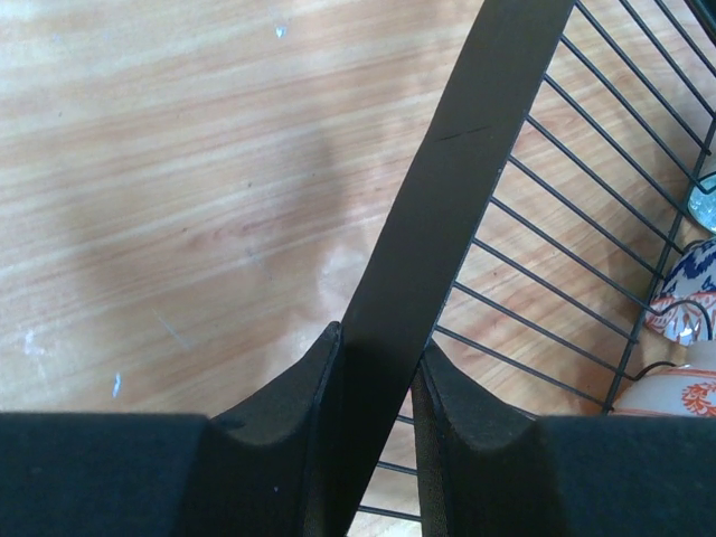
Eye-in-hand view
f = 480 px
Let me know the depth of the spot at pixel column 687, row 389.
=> Seen from the camera, the spot at pixel column 687, row 389 lies at a depth of 19.3 centimeters.
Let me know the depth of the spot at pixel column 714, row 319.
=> Seen from the camera, the spot at pixel column 714, row 319 lies at a depth of 20.4 centimeters.
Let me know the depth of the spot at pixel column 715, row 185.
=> Seen from the camera, the spot at pixel column 715, row 185 lies at a depth of 25.0 centimeters.
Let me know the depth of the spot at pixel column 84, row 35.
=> Seen from the camera, the spot at pixel column 84, row 35 lies at a depth of 13.8 centimeters.
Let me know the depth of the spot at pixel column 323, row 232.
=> Seen from the camera, the spot at pixel column 323, row 232 lies at a depth of 17.8 centimeters.
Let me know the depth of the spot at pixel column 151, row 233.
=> Seen from the camera, the spot at pixel column 151, row 233 lies at a depth of 15.2 centimeters.
